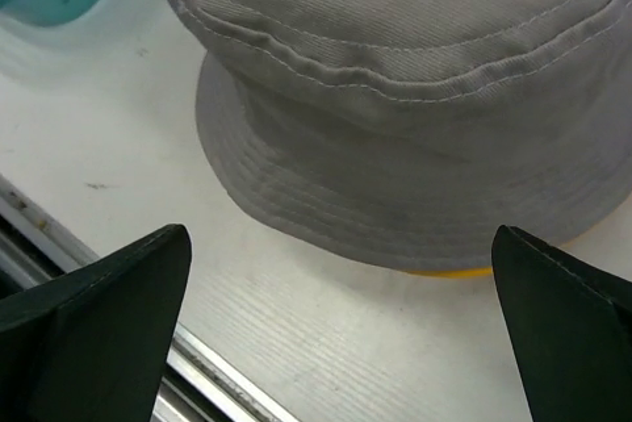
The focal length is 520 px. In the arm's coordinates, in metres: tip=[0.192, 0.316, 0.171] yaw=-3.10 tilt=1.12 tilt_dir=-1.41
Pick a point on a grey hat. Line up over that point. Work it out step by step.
Grey hat: pixel (444, 34)
Where the gripper would land: (371, 246)
Offset right in the image: about 0.036 m
Offset up in the image: about 0.036 m
Image right, in the arm's axes = (cos(yaw), sin(yaw)) = (cos(-3.10), sin(-3.10)) = (-0.999, -0.042)
Image up, in the arm's axes = (-sin(yaw), cos(yaw)) = (0.042, -0.999)
Move = offset right * image right + offset up * image up = 0.036 * (-0.999, -0.042) + 0.036 * (0.042, -0.999) = (-0.034, -0.037) m
Goal = tip + move = (0.192, 0.316) + (-0.034, -0.037) = (0.158, 0.279) m
Distance to move = sqrt((-0.034)^2 + (-0.037)^2) = 0.050 m
Lined up before the move (within 0.02 m)? 0.050 >= 0.02, so no
